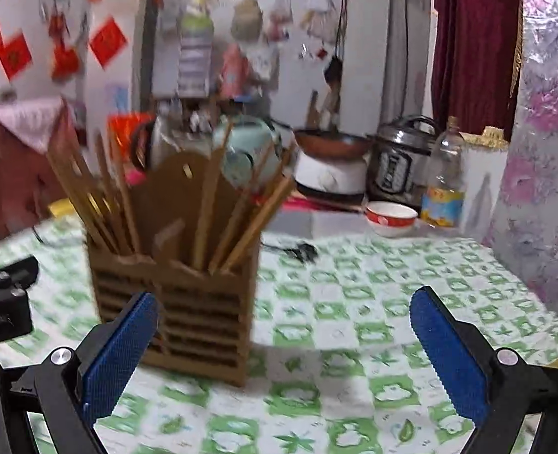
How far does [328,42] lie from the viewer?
2.065 metres

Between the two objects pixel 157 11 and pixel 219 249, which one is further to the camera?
pixel 157 11

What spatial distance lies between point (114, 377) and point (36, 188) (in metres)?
2.040

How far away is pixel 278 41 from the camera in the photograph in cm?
211.0

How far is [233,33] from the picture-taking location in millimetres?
2082

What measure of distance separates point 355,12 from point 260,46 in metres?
0.789

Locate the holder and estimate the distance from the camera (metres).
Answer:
(183, 309), 0.234 metres

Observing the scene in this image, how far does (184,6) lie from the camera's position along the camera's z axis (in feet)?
6.627

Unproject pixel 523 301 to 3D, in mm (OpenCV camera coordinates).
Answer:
(394, 130, 375)

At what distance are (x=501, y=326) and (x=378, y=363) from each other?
0.667ft

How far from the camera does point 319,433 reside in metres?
0.205

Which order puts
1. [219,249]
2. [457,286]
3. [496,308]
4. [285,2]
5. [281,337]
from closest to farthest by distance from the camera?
[219,249] → [281,337] → [496,308] → [457,286] → [285,2]

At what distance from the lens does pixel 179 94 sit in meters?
2.015

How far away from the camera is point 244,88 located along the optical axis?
6.647 feet

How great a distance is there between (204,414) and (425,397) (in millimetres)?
196

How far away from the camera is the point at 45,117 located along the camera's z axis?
1.332 meters

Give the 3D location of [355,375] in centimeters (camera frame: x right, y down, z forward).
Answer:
(7.4, 14.5, 27.0)

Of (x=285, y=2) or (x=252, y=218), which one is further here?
(x=285, y=2)
